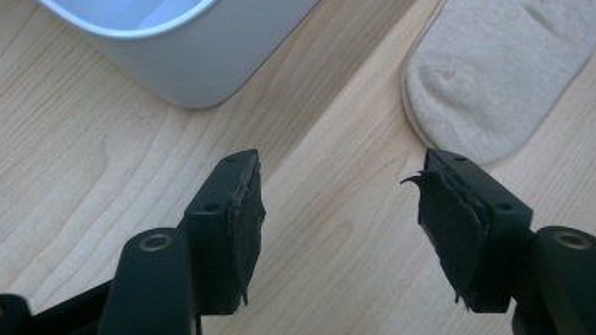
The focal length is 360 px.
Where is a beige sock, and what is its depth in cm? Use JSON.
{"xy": [504, 46], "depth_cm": 21.2}
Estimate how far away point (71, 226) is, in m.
0.190
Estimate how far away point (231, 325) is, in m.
0.181
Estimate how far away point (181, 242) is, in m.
0.073
